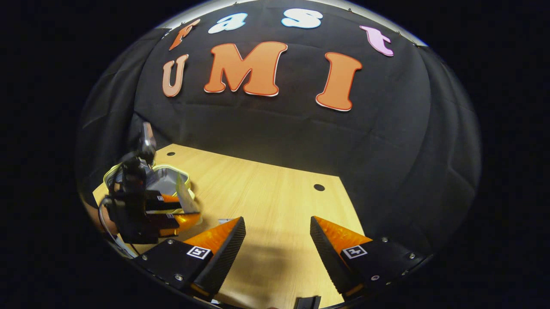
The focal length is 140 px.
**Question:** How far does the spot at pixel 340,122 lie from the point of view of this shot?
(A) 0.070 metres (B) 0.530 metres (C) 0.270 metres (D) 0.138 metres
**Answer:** (B) 0.530 metres

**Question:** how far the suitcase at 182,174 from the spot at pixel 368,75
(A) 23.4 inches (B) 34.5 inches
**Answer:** (B) 34.5 inches

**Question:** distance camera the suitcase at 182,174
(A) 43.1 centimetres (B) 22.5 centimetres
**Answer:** (A) 43.1 centimetres

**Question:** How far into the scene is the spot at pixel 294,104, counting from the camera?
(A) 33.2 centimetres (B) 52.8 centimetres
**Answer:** (B) 52.8 centimetres

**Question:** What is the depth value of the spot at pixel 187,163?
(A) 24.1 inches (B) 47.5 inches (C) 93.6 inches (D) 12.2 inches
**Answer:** (A) 24.1 inches

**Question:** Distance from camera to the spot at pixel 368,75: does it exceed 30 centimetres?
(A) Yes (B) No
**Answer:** (A) Yes

